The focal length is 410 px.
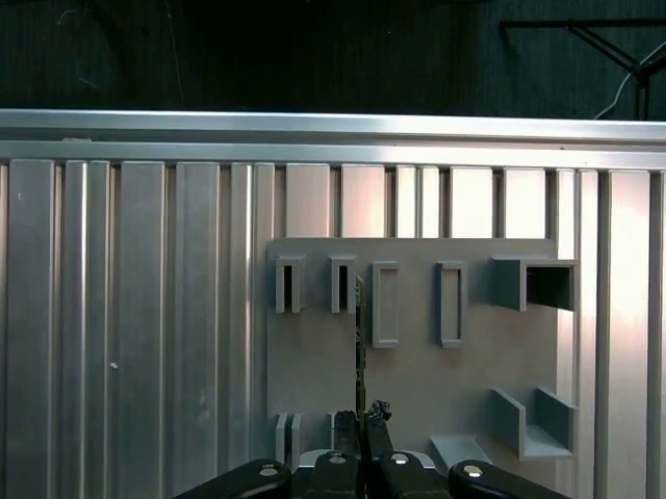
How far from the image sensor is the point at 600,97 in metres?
1.109

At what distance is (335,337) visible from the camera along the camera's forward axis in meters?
0.290

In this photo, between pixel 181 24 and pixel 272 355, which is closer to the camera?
pixel 272 355

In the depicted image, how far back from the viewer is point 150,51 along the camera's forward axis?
109.5cm

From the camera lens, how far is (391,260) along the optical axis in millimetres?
291

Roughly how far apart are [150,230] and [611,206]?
0.336 m

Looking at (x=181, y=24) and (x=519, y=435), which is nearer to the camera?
(x=519, y=435)

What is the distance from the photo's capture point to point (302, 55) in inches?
43.06

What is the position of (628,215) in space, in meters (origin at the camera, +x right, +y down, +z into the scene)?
(0.219, -0.029, 0.302)

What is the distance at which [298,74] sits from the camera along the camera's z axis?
1.092 m

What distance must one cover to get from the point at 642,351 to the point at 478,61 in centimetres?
101.0

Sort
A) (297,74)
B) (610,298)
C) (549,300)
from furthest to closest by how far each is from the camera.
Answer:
(297,74), (610,298), (549,300)

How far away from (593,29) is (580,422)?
1.219 meters

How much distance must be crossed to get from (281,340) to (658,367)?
27.7 centimetres

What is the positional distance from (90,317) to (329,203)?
0.189m

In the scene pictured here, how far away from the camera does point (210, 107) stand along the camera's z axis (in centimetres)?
108.9

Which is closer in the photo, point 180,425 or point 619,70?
point 180,425

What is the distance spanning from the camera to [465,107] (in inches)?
43.20

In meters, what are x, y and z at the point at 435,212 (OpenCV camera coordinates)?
(0.075, -0.031, 0.299)

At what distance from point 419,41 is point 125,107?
0.809m

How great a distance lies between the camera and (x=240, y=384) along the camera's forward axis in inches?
11.63

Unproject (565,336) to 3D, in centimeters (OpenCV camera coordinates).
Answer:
(17.1, 5.9, 29.9)

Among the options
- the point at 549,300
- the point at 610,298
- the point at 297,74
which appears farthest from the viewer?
the point at 297,74
